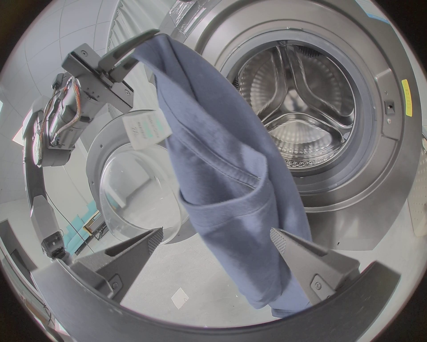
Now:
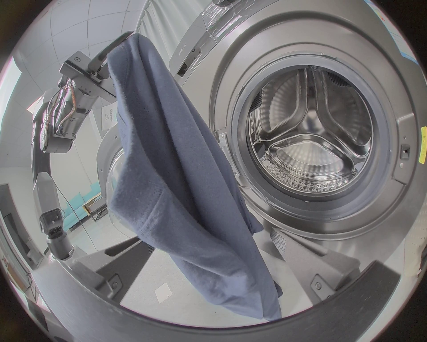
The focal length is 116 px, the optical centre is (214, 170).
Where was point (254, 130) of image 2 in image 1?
hidden
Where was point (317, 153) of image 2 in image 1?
[304, 131]
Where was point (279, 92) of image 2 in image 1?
[257, 78]
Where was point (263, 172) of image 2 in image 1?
hidden
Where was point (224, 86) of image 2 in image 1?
hidden
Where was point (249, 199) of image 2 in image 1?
hidden
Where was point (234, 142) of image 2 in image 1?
hidden
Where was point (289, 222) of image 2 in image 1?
hidden
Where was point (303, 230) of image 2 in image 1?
[303, 206]
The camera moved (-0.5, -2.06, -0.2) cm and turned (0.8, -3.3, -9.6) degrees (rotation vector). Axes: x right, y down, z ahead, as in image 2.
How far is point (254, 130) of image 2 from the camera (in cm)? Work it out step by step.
In image 1: hidden, so can't triangulate
Estimated depth ≈ 52.7 cm
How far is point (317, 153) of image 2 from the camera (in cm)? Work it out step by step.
In image 1: (304, 131)
Lens distortion: too large to triangulate
Estimated depth ≈ 36.3 cm
